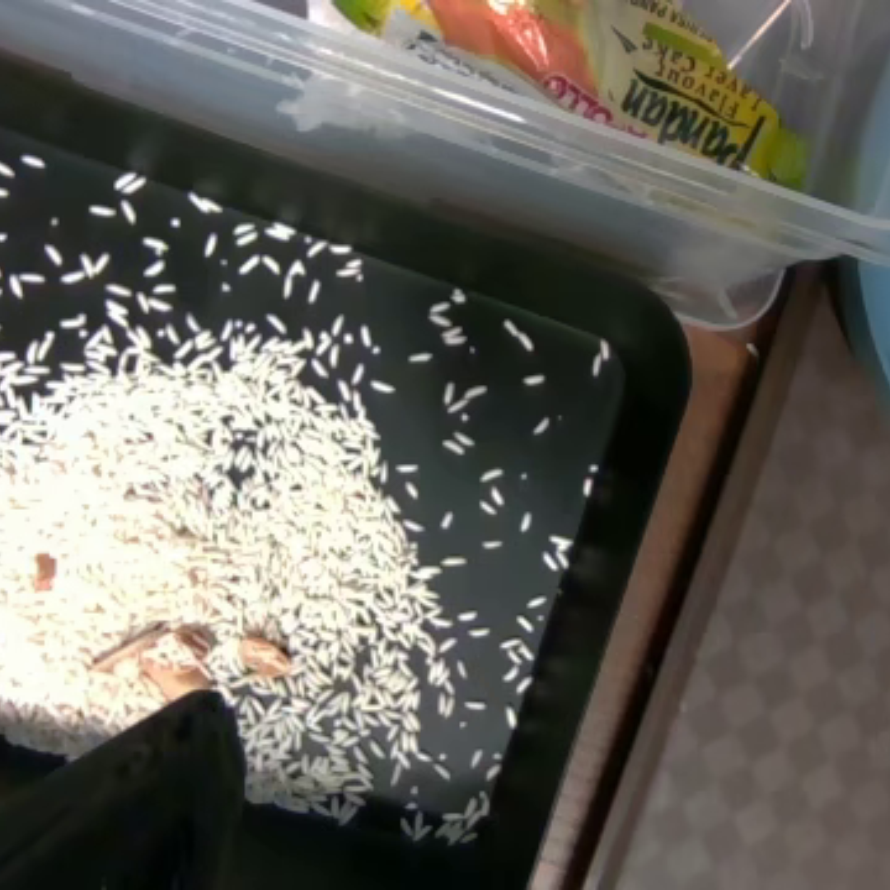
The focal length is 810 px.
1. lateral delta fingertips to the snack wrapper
Right 0.6 inches.
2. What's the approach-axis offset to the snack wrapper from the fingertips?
Approximately 6.9 inches.
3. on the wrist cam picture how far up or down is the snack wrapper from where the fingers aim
Up 2.8 inches.
